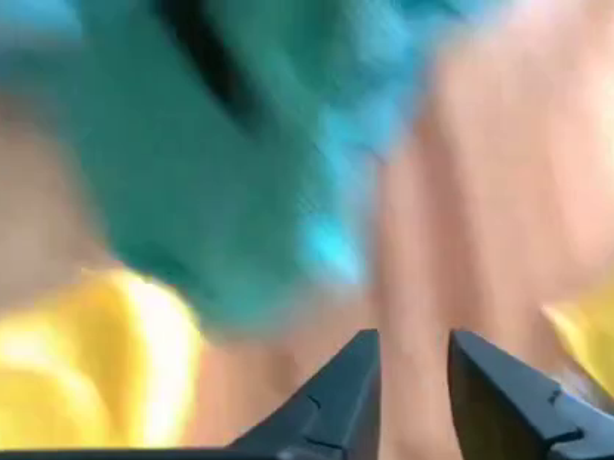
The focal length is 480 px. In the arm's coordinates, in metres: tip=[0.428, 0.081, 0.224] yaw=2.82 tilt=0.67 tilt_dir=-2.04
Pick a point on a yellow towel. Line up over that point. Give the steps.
Yellow towel: pixel (71, 376)
Spot straight below the gripper: (350, 393)
Gap right in the image: about -0.163 m
Gap up in the image: about 0.005 m
Image right, in the arm's axes = (cos(yaw), sin(yaw)) = (cos(2.82), sin(2.82)) = (-0.949, 0.316)
Image up, in the arm's axes = (-sin(yaw), cos(yaw)) = (-0.316, -0.949)
Move = gap right * image right + gap up * image up = -0.163 * (-0.949, 0.316) + 0.005 * (-0.316, -0.949) = (0.153, -0.056) m
New position = tip + move = (0.428, 0.081) + (0.153, -0.056) = (0.581, 0.025) m
Distance to move = sqrt(0.153^2 + (-0.056)^2) = 0.163 m
Lined up before moving (within 0.02 m)? 0.163 >= 0.02, so no
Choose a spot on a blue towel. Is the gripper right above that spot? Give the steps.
Blue towel: pixel (228, 193)
Spot straight below the gripper: (350, 393)
Gap right in the image: about -0.093 m
Gap up in the image: about 0.141 m
Image right, in the arm's axes = (cos(yaw), sin(yaw)) = (cos(2.82), sin(2.82)) = (-0.949, 0.316)
Image up, in the arm's axes = (-sin(yaw), cos(yaw)) = (-0.316, -0.949)
Move = gap right * image right + gap up * image up = -0.093 * (-0.949, 0.316) + 0.141 * (-0.316, -0.949) = (0.044, -0.163) m
New position = tip + move = (0.428, 0.081) + (0.044, -0.163) = (0.472, -0.082) m
Distance to move = sqrt(0.044^2 + (-0.163)^2) = 0.169 m
Lined up (within 0.02 m)? 0.169 >= 0.02, so no
